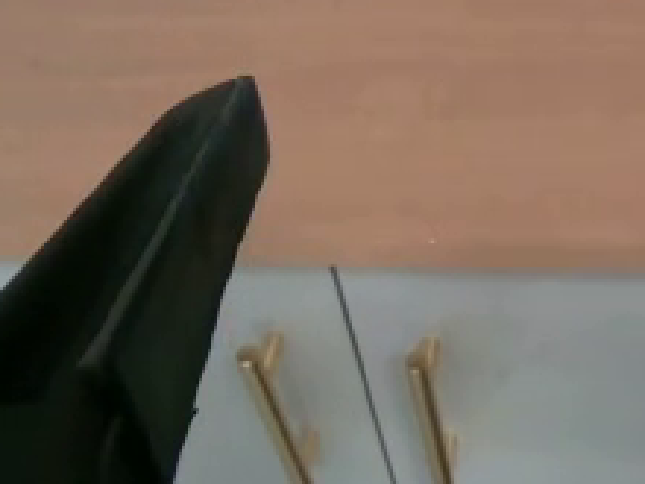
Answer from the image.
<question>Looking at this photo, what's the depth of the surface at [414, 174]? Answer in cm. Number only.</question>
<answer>44.2</answer>
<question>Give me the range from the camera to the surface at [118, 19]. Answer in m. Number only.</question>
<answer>0.570</answer>
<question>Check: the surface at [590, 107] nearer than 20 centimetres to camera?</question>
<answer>no</answer>
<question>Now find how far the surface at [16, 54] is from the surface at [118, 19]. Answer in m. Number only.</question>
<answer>0.056</answer>
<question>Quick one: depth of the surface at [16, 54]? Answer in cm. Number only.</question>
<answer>56.3</answer>
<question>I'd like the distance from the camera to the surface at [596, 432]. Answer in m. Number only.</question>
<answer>0.512</answer>
